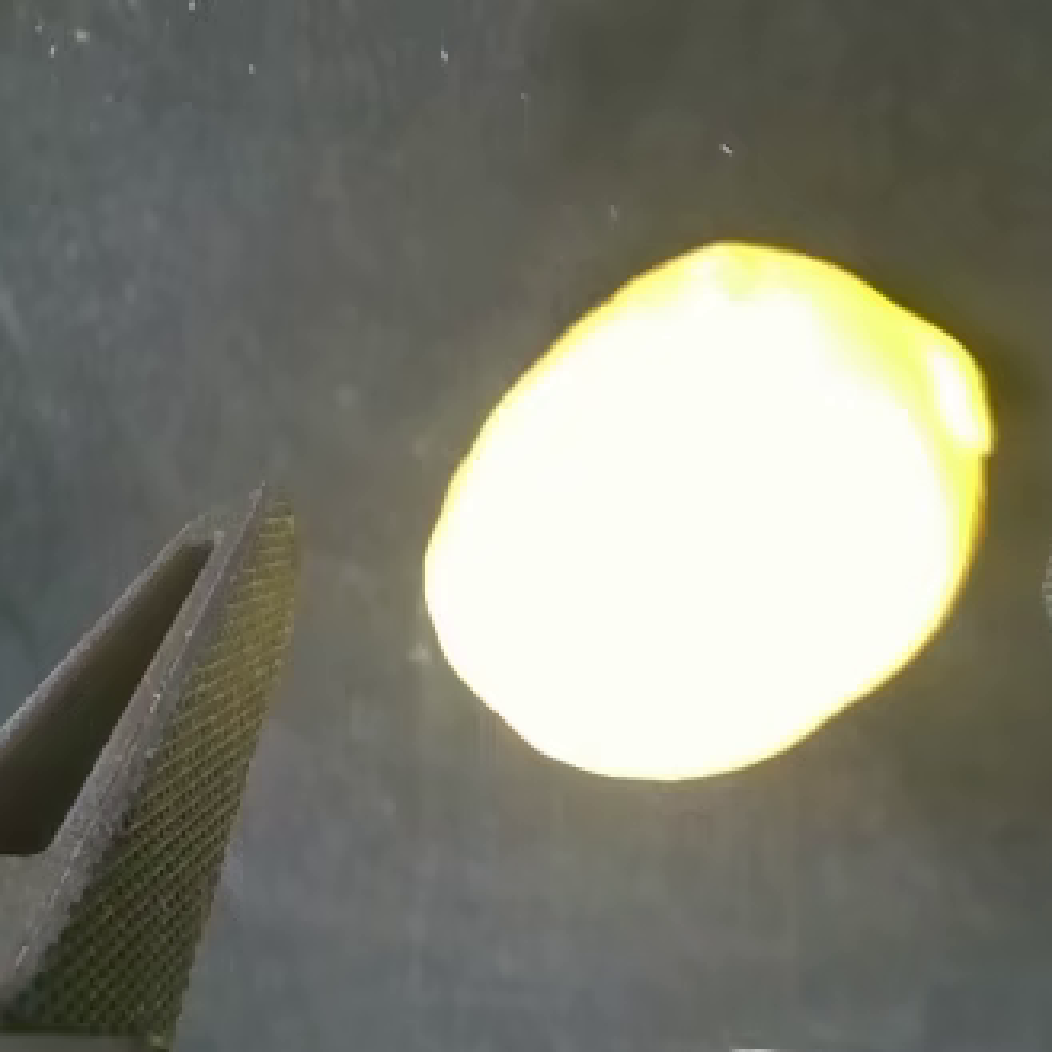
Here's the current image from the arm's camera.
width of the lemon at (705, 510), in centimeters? About 7.5 cm.
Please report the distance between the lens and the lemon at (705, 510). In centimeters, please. About 12.7 cm.
